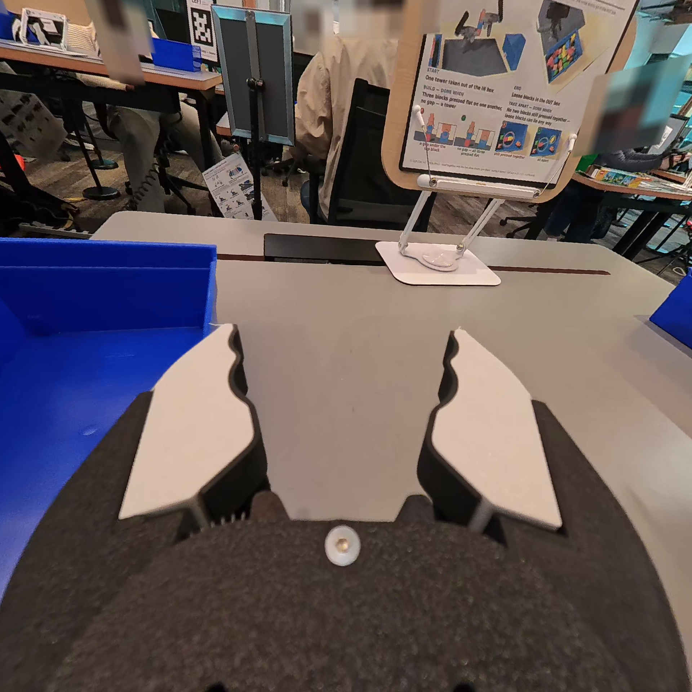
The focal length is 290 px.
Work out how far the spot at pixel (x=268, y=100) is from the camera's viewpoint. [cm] 93.3 centimeters.
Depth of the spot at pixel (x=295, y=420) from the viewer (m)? 0.285 meters.
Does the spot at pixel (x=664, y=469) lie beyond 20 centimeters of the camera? Yes.
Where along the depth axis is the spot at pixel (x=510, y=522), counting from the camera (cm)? 5.7 centimeters.
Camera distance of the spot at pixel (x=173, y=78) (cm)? 123.2 centimeters.
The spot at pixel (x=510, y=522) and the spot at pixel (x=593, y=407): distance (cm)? 40.8 centimeters.
